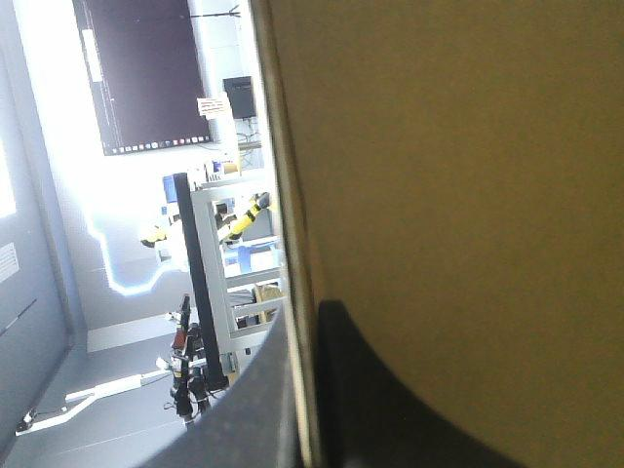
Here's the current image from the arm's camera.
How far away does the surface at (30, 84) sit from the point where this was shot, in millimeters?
Approximately 4954 mm.
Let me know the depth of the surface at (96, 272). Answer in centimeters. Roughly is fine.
The depth is 532 cm.
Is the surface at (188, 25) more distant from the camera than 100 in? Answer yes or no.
yes
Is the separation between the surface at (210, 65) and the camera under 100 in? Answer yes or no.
no
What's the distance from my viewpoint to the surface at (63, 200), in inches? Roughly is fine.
I'd estimate 203 in.
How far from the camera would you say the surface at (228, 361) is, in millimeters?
The depth is 1868 mm.
